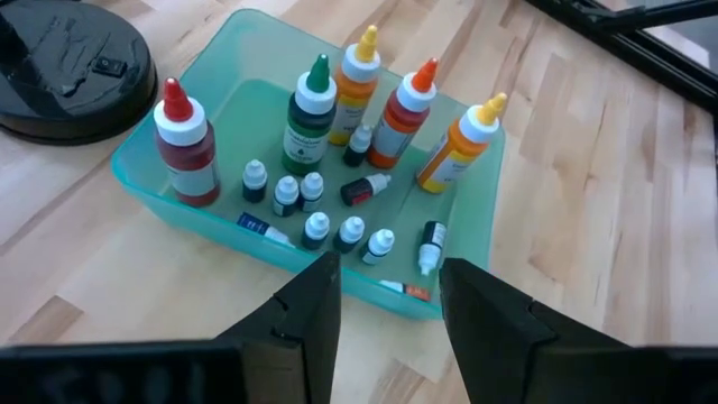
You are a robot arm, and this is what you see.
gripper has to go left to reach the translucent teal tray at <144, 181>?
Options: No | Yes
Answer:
Yes
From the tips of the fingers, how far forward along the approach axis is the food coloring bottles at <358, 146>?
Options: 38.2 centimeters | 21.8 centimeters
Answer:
21.8 centimeters
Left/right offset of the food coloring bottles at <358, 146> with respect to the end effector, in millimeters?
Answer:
14 millimeters to the left.
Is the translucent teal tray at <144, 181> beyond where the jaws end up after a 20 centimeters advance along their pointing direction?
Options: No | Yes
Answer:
No
